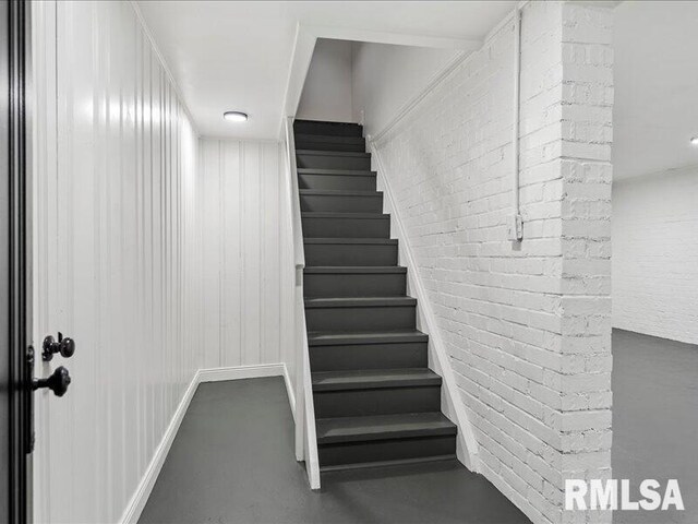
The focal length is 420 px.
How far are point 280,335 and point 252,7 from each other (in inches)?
122

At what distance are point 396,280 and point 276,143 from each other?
2.12 m

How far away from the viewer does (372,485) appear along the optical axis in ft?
7.25

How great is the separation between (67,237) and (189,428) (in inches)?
84.2

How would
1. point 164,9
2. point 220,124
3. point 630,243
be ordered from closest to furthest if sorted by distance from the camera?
1. point 164,9
2. point 220,124
3. point 630,243

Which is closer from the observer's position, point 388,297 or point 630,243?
point 388,297

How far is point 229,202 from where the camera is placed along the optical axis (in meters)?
4.31

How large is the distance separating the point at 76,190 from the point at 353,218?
2528 millimetres

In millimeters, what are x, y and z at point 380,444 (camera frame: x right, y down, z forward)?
(177, 1039, 2410)

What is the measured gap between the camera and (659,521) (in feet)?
6.20

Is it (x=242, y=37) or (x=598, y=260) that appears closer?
(x=598, y=260)

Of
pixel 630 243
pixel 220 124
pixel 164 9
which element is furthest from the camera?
pixel 630 243

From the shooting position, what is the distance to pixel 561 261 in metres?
1.72

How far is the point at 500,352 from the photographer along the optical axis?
215cm

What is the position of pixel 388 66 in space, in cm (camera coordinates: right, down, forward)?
(36, -176, 380)

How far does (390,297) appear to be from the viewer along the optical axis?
321cm

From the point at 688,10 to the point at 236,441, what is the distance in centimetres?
354

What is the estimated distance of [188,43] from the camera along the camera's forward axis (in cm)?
237

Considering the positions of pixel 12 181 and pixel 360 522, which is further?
pixel 360 522

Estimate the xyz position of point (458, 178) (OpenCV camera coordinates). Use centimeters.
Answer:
(67, -51, 257)

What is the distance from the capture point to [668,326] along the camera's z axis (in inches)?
253

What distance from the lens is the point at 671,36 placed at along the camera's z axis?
2.45 m

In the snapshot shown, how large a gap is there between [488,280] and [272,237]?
2681mm
